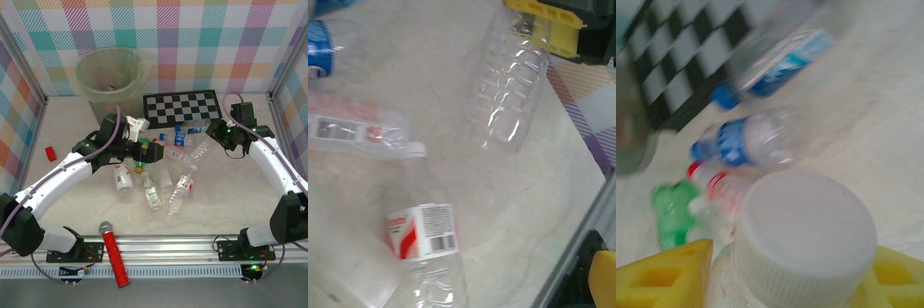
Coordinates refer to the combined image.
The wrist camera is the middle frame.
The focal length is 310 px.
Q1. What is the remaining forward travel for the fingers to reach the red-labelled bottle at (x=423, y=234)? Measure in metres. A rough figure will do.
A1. Approx. 0.15 metres

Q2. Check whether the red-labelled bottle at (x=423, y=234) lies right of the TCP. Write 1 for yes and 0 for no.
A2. 0

